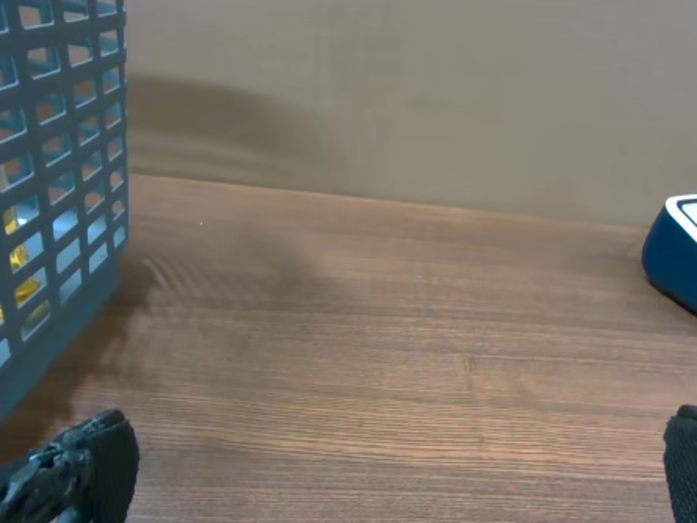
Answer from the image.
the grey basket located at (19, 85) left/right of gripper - left
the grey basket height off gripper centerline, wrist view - up: 0.041 m
